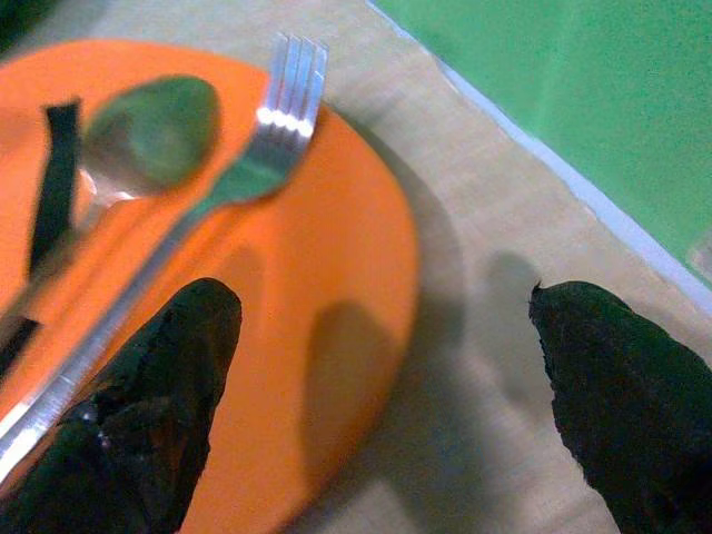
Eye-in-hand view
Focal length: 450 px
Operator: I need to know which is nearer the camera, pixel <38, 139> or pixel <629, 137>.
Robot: pixel <629, 137>
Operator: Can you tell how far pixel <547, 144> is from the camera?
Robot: around 0.146 meters
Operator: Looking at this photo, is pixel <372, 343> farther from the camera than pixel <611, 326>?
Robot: yes
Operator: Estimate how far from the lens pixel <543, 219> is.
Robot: around 0.137 meters
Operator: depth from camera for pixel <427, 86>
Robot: around 0.173 meters
